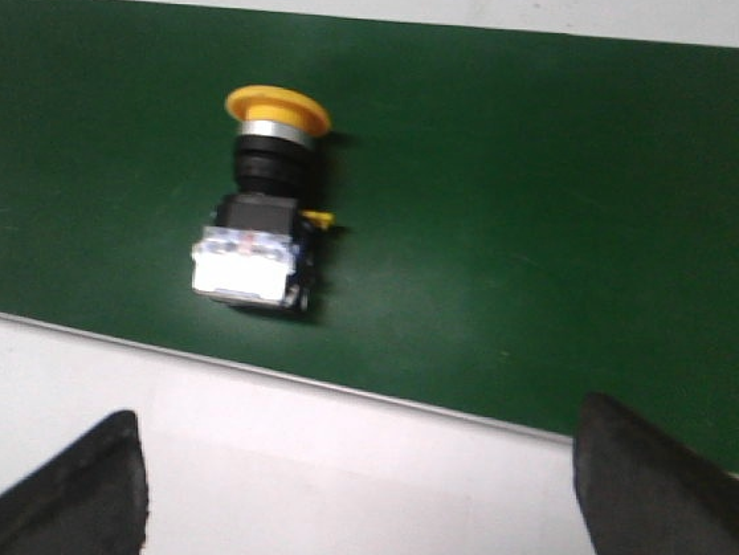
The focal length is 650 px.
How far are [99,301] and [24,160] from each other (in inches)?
2.80

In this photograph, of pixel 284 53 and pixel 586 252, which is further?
pixel 284 53

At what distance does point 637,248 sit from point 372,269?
0.09 meters

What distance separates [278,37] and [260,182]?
72 mm

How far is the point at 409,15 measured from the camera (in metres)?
0.31

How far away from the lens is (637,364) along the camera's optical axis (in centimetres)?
20.8

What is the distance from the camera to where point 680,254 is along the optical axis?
214mm

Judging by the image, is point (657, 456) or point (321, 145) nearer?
point (657, 456)

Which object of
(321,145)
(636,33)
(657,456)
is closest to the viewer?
(657,456)

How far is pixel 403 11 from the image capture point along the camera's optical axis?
1.027 feet

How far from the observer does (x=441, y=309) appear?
0.732 feet

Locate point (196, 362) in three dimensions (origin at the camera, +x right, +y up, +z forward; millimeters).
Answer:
(-81, -40, 305)

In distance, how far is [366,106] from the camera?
0.25 m

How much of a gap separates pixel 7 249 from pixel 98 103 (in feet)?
0.23

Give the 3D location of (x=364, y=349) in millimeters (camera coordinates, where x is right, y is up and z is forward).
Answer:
(-2, -25, 225)

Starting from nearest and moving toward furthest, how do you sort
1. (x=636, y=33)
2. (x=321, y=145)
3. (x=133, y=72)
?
(x=321, y=145) → (x=133, y=72) → (x=636, y=33)

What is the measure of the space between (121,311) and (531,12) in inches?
8.83

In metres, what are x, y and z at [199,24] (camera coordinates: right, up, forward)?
(-0.070, 0.104, 0.268)

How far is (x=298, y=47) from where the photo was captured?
0.26 m

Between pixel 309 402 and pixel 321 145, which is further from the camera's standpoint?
pixel 309 402

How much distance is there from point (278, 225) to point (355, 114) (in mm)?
58

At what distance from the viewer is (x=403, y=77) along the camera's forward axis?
9.72 inches

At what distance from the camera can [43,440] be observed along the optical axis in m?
0.31
